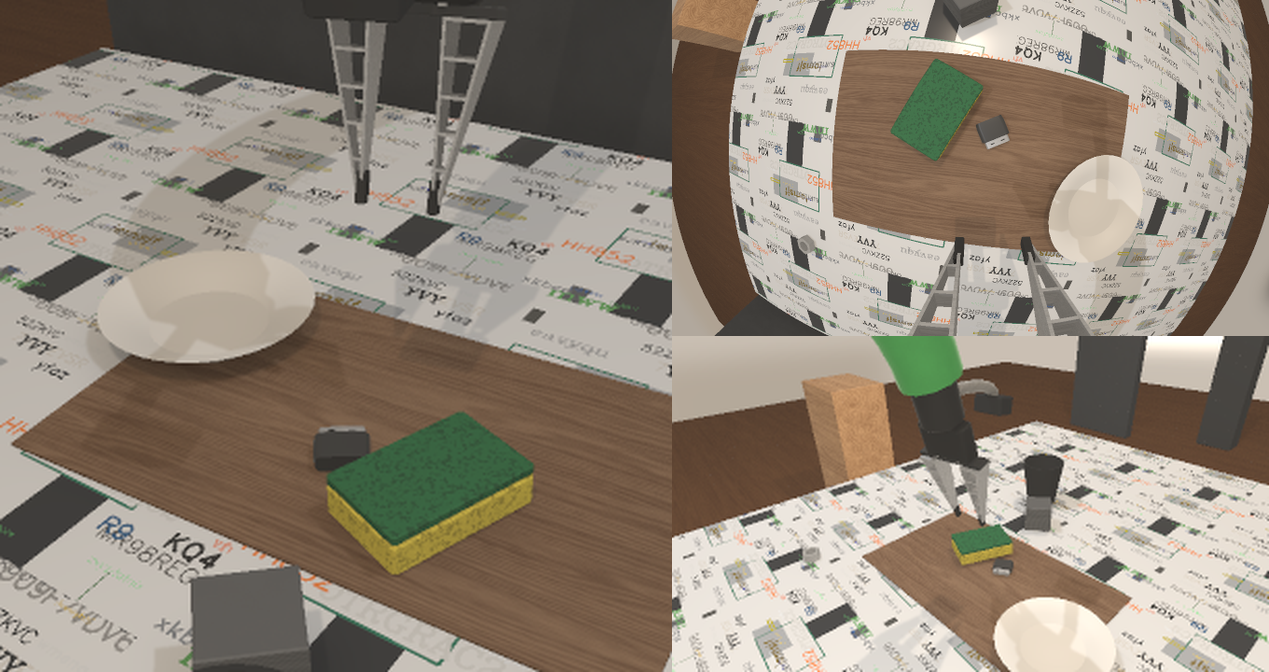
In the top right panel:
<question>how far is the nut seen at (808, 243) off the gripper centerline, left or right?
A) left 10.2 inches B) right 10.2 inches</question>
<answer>A</answer>
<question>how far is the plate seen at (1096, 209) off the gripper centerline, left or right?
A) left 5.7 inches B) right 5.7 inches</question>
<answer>B</answer>
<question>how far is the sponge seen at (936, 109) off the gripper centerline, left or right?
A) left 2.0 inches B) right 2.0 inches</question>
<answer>A</answer>
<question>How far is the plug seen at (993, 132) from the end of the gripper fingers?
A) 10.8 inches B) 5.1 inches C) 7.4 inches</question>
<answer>B</answer>
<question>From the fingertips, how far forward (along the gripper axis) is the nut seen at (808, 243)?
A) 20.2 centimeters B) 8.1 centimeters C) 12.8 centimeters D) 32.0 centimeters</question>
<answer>B</answer>
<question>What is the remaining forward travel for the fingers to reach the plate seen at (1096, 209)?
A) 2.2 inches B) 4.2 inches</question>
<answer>B</answer>
